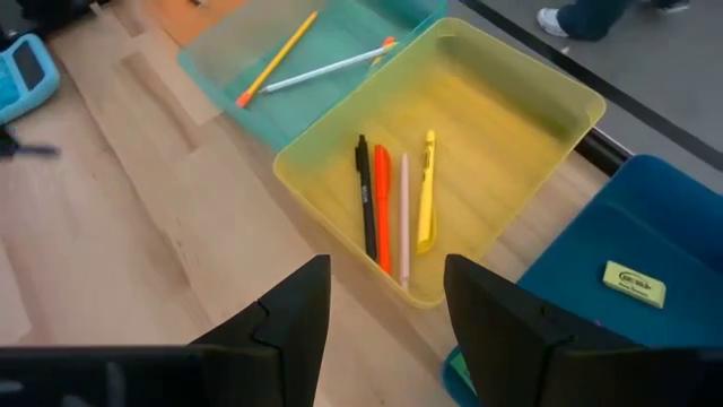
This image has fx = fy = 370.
If something is placed just right of the black pen located at (363, 152) in the picture, is it on the side of the black pen located at (363, 152) that faces the green eraser located at (624, 278)?
Answer: yes
If the robot was trying to centre the green eraser located at (624, 278), did its aim overshoot to the left?
Answer: yes
